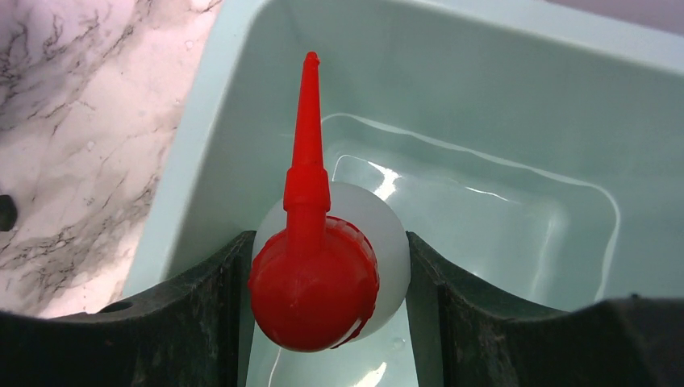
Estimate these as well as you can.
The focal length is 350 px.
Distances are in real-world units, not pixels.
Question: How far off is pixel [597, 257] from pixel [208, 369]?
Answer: Estimated: 22.6 centimetres.

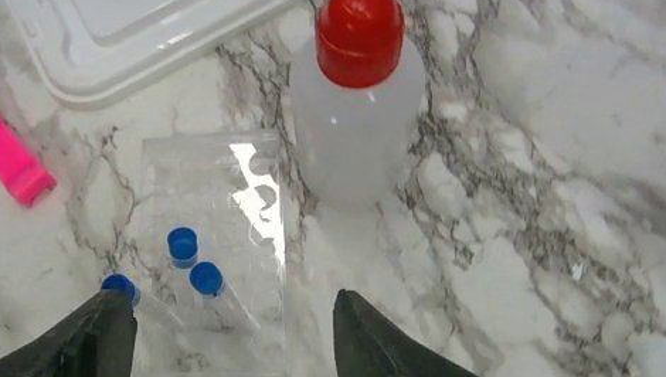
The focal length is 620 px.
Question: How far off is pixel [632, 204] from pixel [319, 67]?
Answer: Estimated: 20.3 centimetres.

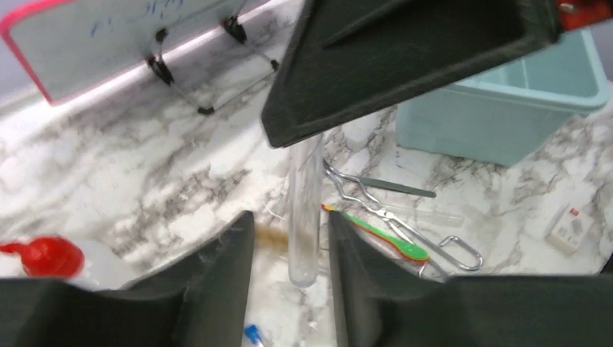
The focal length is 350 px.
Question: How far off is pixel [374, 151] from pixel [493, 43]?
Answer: Estimated: 40.6 centimetres.

